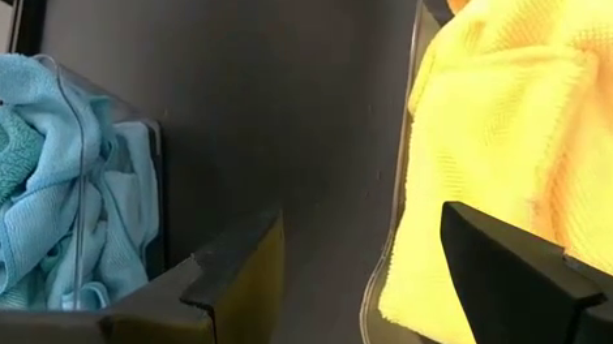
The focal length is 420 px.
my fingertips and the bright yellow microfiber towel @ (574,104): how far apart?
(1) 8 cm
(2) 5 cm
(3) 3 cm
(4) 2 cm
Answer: 1
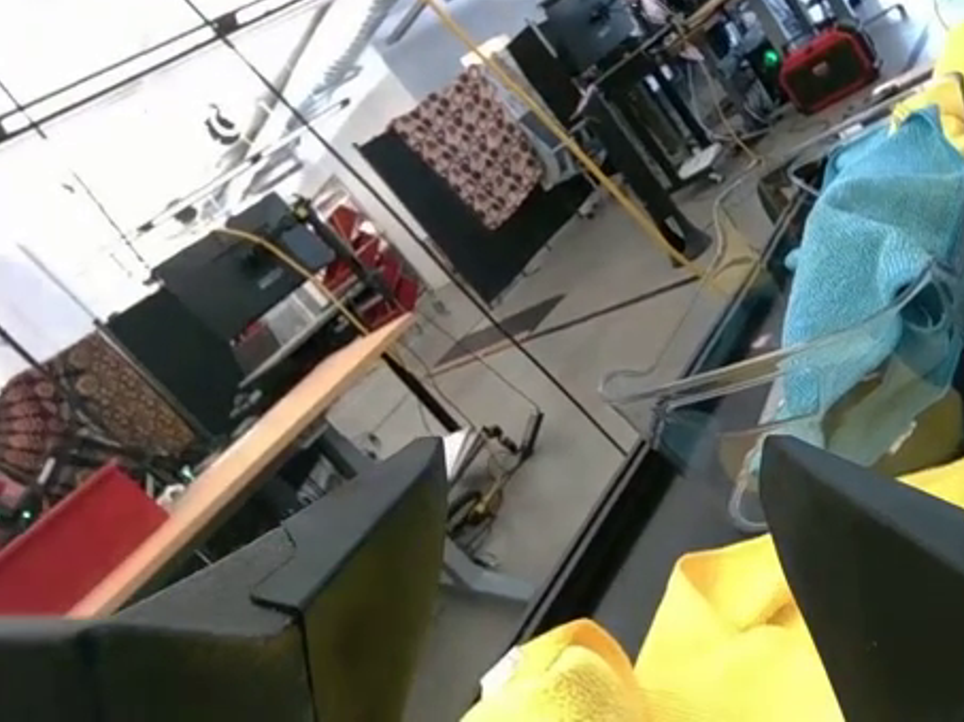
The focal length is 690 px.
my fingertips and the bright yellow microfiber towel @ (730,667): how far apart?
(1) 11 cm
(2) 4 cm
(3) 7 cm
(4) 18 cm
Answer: 4
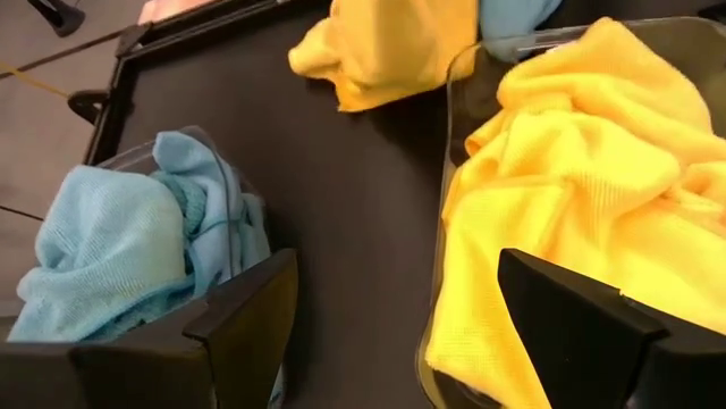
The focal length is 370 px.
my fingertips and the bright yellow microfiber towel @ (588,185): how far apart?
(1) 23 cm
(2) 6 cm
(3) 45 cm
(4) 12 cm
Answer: 4
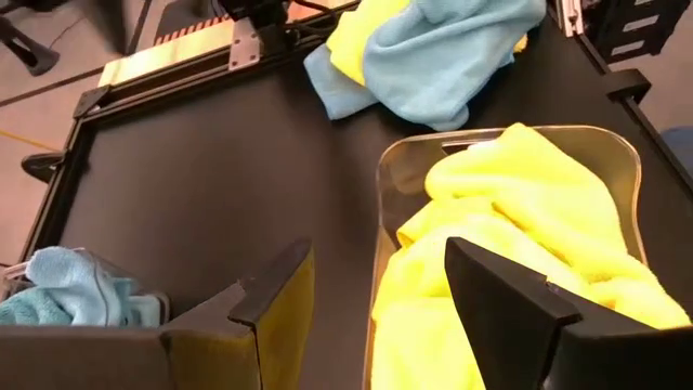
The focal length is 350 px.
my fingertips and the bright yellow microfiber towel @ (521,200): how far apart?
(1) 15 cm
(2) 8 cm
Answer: 1
